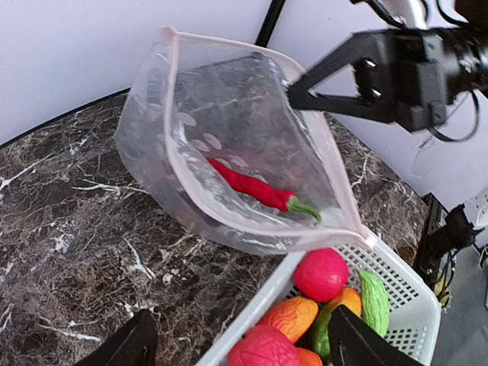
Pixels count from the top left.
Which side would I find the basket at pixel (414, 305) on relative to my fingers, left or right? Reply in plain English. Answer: For alignment with the basket at pixel (414, 305), the direction of travel is right.
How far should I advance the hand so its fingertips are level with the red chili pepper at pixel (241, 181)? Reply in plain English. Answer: The approach-axis offset between the TCP and the red chili pepper at pixel (241, 181) is 22 centimetres.
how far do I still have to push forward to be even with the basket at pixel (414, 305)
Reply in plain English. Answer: Ignoring sideways offset, the basket at pixel (414, 305) is ahead of the fingertips along the tool axis by 15 centimetres.
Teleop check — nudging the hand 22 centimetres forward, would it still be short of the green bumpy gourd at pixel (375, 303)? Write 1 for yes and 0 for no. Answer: 0
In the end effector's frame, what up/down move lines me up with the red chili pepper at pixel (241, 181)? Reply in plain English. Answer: In the gripper frame, the vertical correction needed to align with the red chili pepper at pixel (241, 181) is 3 centimetres down.
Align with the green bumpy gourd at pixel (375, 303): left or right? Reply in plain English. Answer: The green bumpy gourd at pixel (375, 303) is positioned to the gripper's right.
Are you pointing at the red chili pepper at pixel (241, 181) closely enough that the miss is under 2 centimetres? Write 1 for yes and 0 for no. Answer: 0
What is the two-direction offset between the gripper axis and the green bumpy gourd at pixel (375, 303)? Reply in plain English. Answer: The sideways and vertical offset from the gripper's axis to the green bumpy gourd at pixel (375, 303) is 19 centimetres right and 19 centimetres down.
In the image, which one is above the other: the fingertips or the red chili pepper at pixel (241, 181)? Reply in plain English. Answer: The red chili pepper at pixel (241, 181) appears above the fingertips in the image.
